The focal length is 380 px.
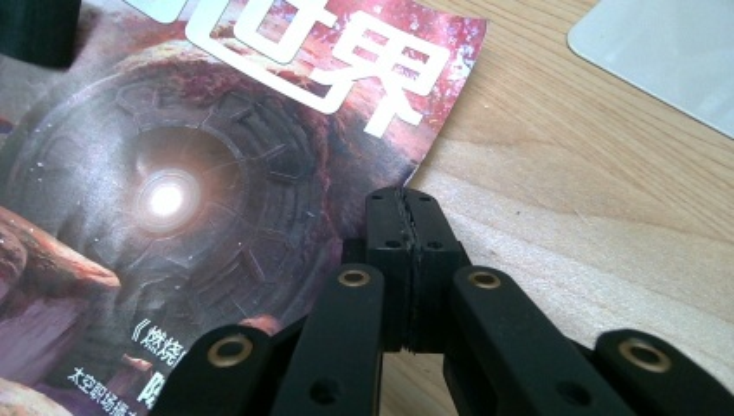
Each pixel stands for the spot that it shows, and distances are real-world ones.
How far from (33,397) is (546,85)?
7.03 inches

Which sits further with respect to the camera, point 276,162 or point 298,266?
point 276,162

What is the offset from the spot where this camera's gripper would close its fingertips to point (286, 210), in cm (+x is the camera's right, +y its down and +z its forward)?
(-3.3, -0.6, 0.3)

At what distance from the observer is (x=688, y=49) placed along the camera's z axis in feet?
0.423

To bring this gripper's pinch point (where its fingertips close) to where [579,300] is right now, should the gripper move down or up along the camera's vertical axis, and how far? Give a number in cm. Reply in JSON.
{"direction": "down", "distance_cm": 1.9}

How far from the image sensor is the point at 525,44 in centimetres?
13.8

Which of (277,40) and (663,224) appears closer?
(663,224)

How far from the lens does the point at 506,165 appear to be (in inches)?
4.70

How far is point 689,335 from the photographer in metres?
0.096

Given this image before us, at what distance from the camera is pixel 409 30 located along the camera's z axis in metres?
0.133

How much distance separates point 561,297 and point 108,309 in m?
0.127

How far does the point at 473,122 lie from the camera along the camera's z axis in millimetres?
127

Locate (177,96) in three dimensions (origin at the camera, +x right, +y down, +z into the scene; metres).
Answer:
(-0.059, -0.035, 0.118)

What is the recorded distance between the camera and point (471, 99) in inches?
5.15

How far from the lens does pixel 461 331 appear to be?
0.230 feet

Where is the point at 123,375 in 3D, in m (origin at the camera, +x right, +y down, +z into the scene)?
(-0.064, 0.044, 0.098)

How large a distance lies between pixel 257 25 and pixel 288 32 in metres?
0.012

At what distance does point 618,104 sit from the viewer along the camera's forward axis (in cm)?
12.5

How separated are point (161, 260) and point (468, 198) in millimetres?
94

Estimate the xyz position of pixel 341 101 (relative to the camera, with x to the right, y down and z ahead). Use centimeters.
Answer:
(-0.8, -3.6, 12.6)

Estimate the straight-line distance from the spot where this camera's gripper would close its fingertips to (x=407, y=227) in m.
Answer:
0.029

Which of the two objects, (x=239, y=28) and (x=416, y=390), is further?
(x=239, y=28)

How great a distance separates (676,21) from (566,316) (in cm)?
11.7

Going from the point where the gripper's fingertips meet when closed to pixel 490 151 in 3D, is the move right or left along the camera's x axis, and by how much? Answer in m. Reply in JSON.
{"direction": "right", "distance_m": 0.031}

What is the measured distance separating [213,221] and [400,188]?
0.191 feet
